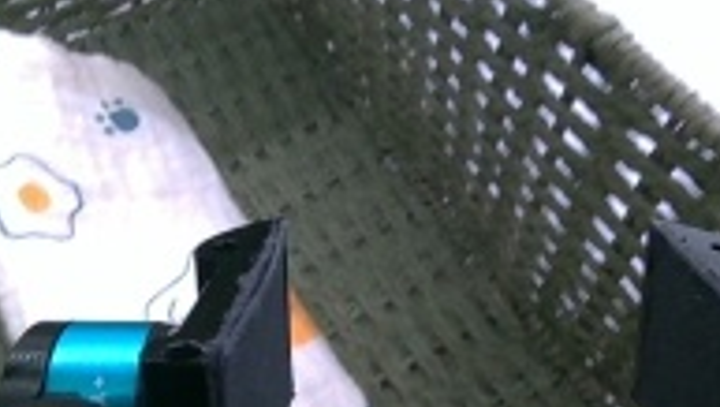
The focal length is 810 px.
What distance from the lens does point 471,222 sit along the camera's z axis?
26.2cm

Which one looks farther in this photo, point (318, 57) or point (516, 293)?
point (318, 57)

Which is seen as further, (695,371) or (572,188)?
(572,188)

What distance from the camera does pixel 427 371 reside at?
0.806ft

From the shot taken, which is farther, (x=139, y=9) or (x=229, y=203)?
(x=139, y=9)

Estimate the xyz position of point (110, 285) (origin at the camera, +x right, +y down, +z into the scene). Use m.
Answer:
(-0.074, 0.025, 0.242)

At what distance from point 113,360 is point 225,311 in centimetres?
1.2

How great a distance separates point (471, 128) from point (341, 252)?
6.7cm

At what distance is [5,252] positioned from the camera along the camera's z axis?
235mm

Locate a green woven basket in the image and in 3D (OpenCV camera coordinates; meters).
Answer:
[475, 117], at (0.033, -0.024, 0.230)

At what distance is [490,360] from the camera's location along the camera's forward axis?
0.811 ft

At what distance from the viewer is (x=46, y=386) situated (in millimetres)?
79

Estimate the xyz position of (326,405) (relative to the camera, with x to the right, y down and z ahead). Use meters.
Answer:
(-0.010, 0.059, 0.233)

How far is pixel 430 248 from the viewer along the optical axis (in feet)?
0.894

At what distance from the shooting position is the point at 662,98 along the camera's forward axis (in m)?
0.158

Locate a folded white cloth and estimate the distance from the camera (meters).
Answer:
(87, 225), 0.248 meters

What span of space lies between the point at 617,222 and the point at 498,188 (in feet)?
0.170

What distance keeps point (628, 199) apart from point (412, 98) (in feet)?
0.324

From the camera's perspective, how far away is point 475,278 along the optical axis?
265 millimetres
